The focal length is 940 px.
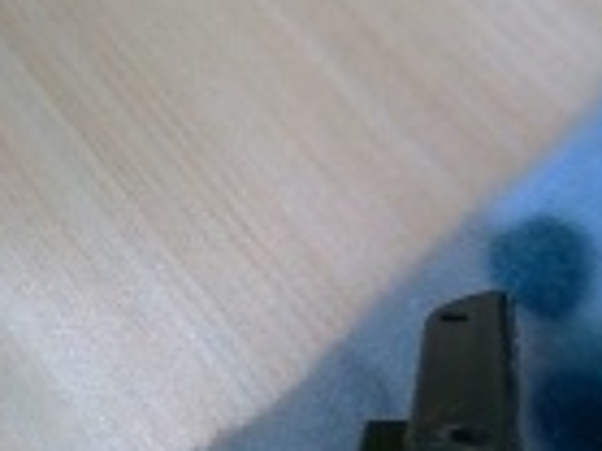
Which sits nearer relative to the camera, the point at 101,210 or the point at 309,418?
the point at 309,418

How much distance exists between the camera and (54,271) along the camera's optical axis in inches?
6.54

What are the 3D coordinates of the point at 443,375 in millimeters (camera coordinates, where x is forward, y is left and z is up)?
(85, -13, -14)

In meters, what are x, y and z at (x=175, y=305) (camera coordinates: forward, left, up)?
(0.158, 0.019, -0.013)

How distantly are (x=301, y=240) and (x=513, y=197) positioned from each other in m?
0.035

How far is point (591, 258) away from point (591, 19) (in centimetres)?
3.9

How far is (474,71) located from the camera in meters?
0.150

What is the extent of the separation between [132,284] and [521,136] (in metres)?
0.068

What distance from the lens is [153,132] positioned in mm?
166

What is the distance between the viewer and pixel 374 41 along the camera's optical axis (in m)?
0.157

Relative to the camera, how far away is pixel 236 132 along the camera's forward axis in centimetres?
16.1

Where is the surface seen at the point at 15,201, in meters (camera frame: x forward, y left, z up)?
(0.172, 0.047, 0.004)

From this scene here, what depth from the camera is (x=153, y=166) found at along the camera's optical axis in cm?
16.5

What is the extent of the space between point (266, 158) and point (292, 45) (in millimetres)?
20

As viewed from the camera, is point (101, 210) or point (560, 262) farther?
point (101, 210)

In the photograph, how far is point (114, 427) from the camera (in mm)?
156

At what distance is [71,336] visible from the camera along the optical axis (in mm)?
162

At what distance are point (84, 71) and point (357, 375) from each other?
0.237 feet

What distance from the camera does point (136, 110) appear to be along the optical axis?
0.168 metres
